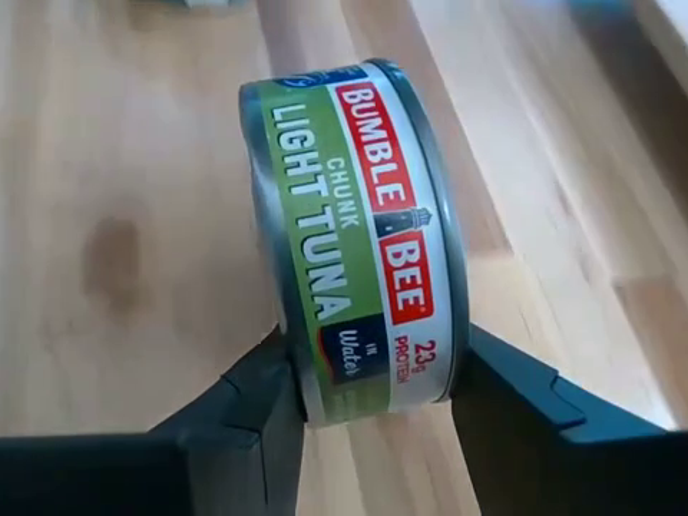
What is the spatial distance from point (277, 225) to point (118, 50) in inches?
6.16

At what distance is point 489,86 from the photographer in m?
0.244

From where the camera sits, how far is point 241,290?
0.156 meters

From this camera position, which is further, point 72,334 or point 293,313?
point 72,334

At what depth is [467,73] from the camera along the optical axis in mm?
244

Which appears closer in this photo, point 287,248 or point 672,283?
point 287,248

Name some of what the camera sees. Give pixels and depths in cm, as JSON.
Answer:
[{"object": "tuna tin", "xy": [359, 244], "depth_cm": 7.9}]

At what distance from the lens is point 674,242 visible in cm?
22.9

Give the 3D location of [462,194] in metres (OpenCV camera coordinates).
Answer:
(0.051, -0.028, 0.204)

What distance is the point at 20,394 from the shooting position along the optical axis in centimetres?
12.4

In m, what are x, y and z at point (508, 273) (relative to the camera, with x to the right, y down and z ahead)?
(0.067, 0.006, 0.191)

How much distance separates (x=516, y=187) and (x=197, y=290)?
0.489 feet

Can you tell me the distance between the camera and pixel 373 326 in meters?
0.083

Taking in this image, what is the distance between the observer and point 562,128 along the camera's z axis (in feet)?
0.804

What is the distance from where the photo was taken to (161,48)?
19.4cm

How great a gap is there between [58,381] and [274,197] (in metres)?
0.095

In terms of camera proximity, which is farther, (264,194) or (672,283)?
(672,283)

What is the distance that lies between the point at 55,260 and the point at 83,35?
102 mm
